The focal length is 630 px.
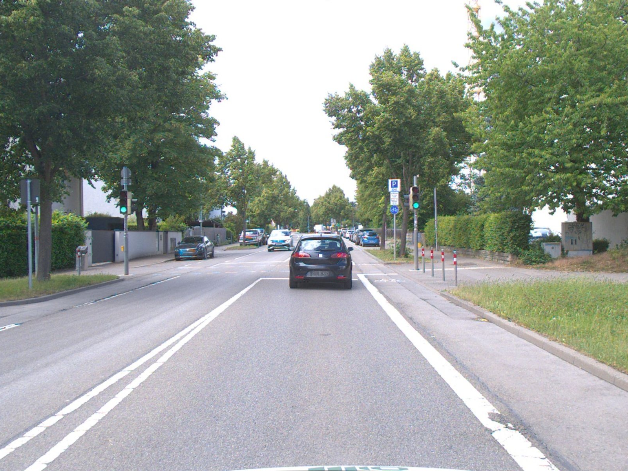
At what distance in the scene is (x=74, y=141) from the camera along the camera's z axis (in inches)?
678

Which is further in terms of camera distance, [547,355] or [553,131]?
[553,131]

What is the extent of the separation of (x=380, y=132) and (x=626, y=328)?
24928mm

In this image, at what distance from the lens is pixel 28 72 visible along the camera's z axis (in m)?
14.8

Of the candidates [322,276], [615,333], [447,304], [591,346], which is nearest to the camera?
[591,346]

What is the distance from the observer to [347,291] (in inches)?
661

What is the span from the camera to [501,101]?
25.0 m

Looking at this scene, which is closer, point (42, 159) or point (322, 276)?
point (322, 276)

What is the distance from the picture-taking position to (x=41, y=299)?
1559 cm

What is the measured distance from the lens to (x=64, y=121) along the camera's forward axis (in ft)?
54.8

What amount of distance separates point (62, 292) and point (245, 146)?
46.4 m

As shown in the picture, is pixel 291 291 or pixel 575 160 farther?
pixel 575 160

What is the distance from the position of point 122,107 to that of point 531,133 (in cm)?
1496

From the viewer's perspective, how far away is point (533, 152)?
853 inches

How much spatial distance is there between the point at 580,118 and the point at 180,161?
88.1 feet

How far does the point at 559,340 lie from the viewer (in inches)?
330

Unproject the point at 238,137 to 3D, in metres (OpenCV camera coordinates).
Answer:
(-7.46, -9.12, 62.26)

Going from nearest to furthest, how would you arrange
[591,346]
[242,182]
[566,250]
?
[591,346] → [566,250] → [242,182]

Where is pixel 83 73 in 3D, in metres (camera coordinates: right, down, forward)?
(-6.33, -4.24, 17.53)

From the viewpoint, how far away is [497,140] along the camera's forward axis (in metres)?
24.0

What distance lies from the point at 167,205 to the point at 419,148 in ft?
62.3

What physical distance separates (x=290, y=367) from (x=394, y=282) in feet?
41.6

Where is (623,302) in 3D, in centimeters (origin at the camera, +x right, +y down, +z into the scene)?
(533, 111, 1081)
